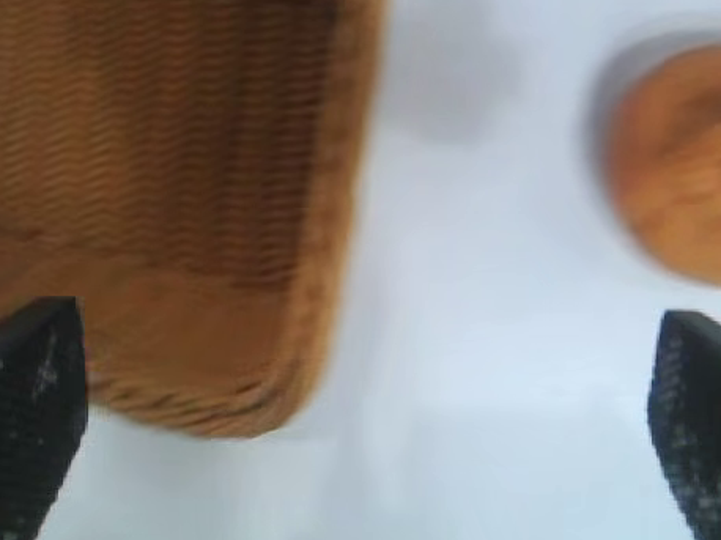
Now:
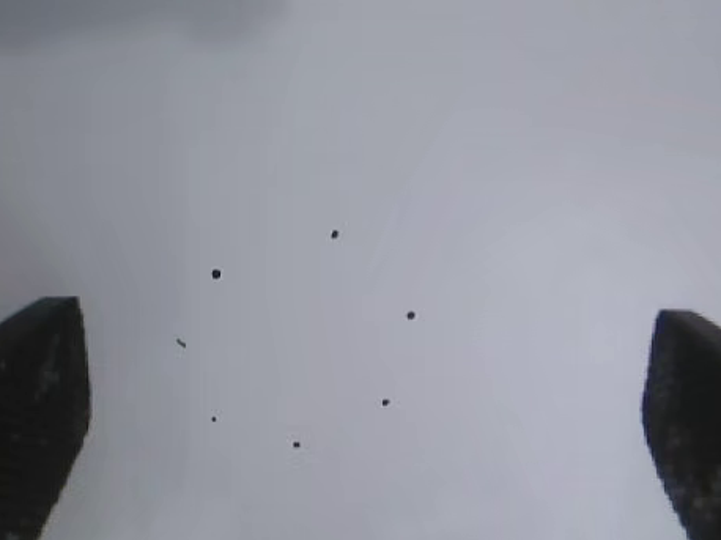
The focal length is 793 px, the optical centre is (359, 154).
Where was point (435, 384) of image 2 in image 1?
out of view
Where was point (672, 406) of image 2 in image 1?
on the gripper
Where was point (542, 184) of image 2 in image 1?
out of view
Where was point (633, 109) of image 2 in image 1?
out of view
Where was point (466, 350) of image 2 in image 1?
out of view
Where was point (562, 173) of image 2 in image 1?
out of view
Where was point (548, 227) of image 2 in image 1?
out of view
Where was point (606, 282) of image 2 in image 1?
out of view
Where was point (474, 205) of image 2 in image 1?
out of view
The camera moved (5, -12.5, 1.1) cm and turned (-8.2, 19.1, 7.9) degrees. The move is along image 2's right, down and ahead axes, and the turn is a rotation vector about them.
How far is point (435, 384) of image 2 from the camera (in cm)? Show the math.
Same point in image 1: out of view, so can't triangulate
Depth by eye ≈ 30.9 cm
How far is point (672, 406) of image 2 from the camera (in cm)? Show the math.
Same point in image 1: it moves with the camera, so can't triangulate
Depth by eye ≈ 11.1 cm
